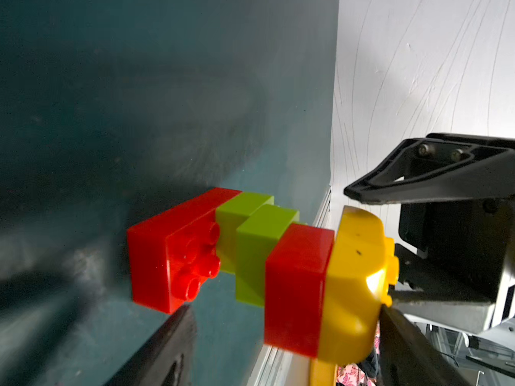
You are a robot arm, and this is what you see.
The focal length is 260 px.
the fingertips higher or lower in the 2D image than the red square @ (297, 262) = lower
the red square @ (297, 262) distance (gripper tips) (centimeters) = 3.0
